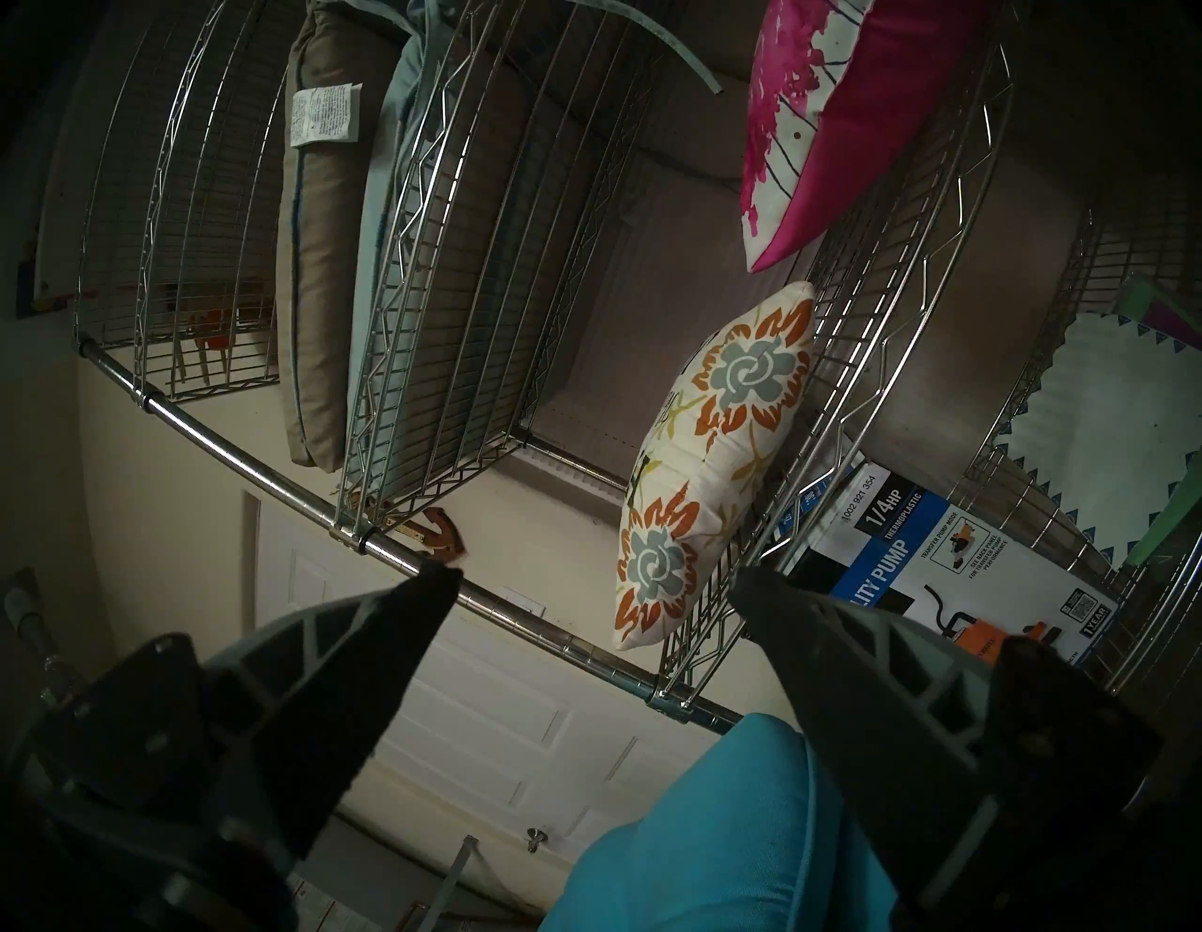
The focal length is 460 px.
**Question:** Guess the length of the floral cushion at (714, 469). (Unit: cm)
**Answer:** 31.7 cm

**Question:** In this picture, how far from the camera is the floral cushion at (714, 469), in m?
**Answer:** 0.357 m

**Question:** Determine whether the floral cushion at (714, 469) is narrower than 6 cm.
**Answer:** no

